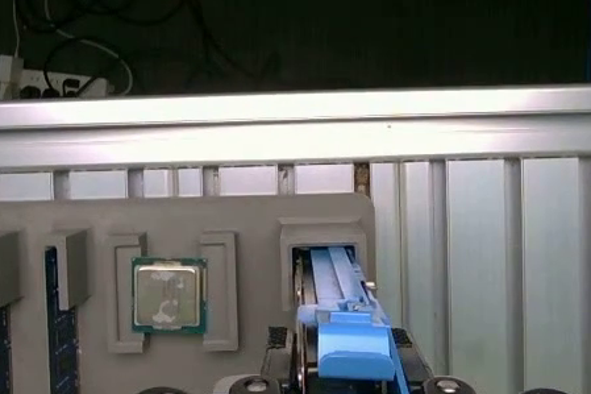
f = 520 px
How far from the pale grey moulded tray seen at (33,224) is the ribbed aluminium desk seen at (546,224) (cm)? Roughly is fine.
roughly 27 centimeters
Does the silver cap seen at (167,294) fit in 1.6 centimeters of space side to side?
no
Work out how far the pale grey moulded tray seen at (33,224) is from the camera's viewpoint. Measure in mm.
roughly 267 millimeters
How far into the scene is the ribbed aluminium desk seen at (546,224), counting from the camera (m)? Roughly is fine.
roughly 0.28 meters
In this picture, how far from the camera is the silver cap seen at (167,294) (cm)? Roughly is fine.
roughly 26 centimeters
